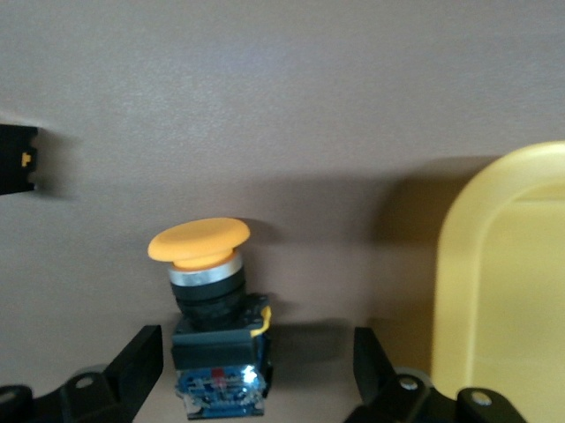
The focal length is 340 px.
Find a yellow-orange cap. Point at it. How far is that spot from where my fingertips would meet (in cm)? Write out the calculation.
Where the fingertips would meet: pixel (262, 337), depth ≈ 16.4 cm
Yellow-orange cap: pixel (197, 246), depth ≈ 12.2 cm
Ahead = object depth - fingertip depth = 12.2 - 16.4 = -4.2 cm
Right of the fingertips ≈ -2.0 cm
Down from the fingertips ≈ -4.8 cm
Total distance = √(ahead² + right² + down²) = √((-4.2)² + (-2.0)² + (-4.8)²) = 6.7 cm
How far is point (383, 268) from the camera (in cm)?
15.0
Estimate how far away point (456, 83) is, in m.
0.135
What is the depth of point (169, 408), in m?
0.171
